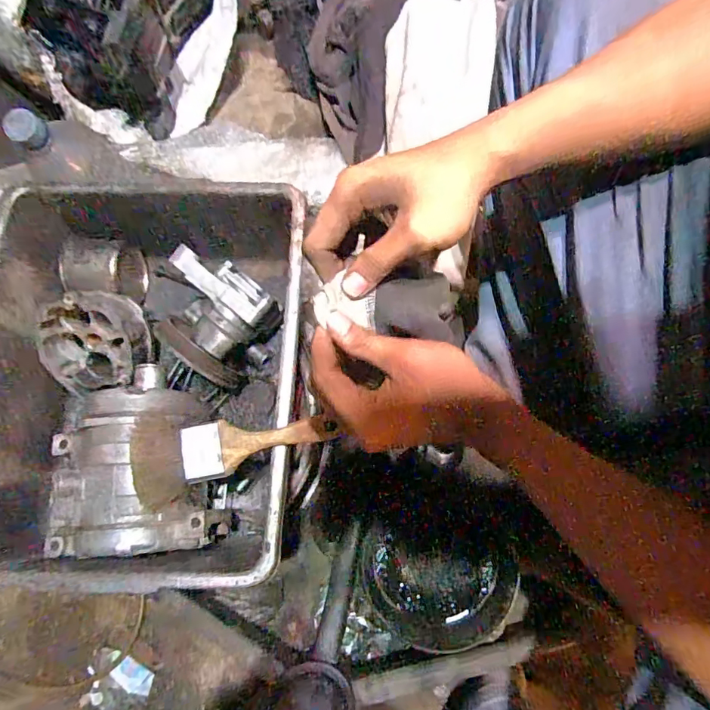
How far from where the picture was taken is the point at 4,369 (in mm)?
491

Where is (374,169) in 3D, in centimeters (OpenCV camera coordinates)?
(1.4, -11.0, 29.7)

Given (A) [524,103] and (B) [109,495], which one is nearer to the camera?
(A) [524,103]

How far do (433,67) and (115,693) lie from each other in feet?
3.26

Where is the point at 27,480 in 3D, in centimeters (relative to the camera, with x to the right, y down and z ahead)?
(-31.6, 12.6, 47.4)

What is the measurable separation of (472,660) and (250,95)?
37.91 inches

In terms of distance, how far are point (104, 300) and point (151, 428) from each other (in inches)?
7.25

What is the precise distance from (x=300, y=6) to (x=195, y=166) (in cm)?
38.8

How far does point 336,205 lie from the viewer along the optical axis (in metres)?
0.31

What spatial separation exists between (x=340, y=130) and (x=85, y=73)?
375 millimetres

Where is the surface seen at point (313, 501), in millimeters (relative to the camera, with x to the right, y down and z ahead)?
(-57, 217, 669)

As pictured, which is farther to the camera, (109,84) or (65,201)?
(109,84)

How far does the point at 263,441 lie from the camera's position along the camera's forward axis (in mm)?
401

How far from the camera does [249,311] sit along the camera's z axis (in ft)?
1.63

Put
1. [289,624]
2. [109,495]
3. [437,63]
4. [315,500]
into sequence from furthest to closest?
[437,63] → [315,500] → [289,624] → [109,495]

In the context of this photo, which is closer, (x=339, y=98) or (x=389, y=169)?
(x=389, y=169)

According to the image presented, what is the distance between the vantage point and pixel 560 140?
1.010 feet

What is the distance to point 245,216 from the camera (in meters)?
0.58

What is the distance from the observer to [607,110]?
30.2 cm

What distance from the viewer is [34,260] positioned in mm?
516

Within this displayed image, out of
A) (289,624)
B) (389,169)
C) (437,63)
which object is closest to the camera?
(389,169)

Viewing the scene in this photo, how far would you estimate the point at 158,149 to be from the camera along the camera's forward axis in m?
0.76

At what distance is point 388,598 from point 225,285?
45.0 centimetres
